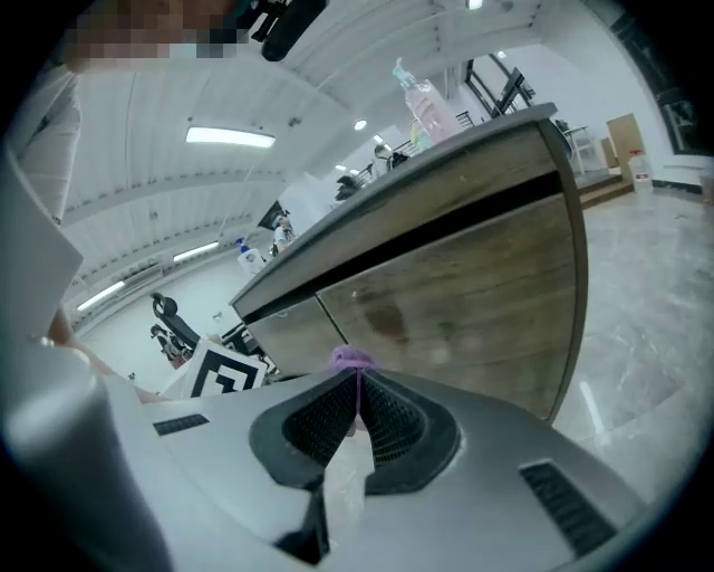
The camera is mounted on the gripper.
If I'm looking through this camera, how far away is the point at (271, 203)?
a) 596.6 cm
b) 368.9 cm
b

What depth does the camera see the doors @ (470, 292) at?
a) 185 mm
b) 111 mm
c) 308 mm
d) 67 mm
a

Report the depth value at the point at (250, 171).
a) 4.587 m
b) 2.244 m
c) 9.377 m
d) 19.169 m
b

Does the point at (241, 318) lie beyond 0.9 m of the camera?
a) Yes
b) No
b

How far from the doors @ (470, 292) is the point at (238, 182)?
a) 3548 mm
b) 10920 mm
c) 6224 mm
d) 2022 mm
a

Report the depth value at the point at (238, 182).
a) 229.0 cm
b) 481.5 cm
a

